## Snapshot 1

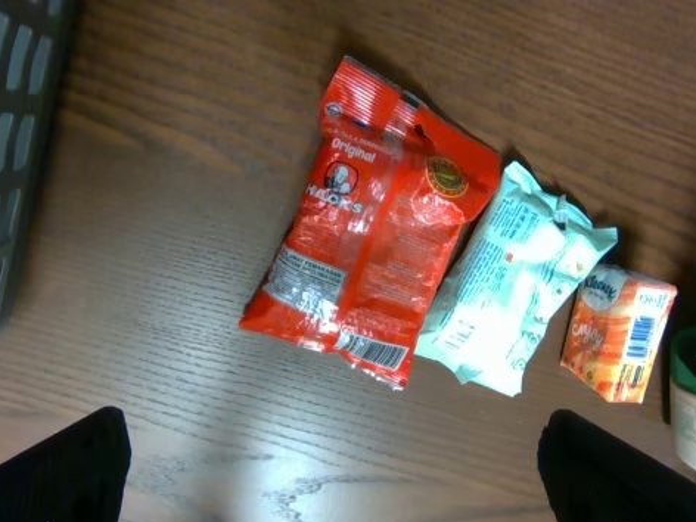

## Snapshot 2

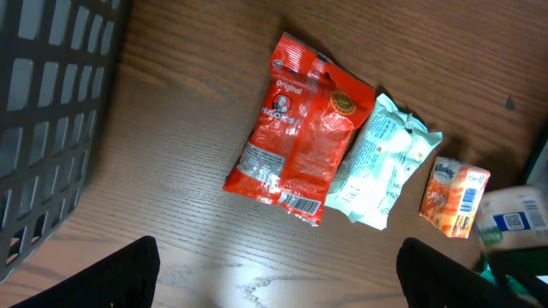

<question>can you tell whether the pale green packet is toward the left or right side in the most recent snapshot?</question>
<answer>right</answer>
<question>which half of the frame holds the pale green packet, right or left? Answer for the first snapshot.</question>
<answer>right</answer>
